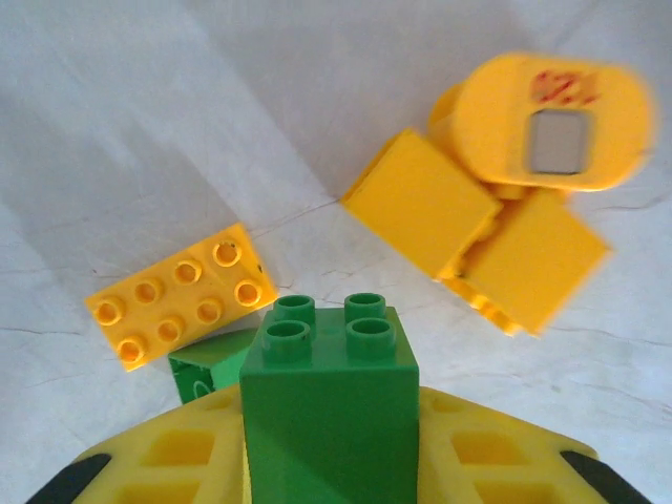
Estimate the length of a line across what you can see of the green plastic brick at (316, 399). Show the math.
Real span ≈ 3.0 cm
Opposite edges: (243, 399), (418, 399)
Span in pixels = 418 − 243 = 175 px
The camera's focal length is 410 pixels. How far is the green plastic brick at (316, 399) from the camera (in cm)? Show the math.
Distance from the camera = focal length × real span ÷ span in pixels = 410 × 3.0 ÷ 175 = 7.0 cm
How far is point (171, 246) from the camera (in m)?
0.16
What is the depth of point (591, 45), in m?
0.15
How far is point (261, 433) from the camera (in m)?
0.07
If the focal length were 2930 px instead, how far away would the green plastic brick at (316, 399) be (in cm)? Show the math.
Distance from the camera = focal length × real span ÷ span in pixels = 2930 × 3.0 ÷ 175 = 50.2 cm
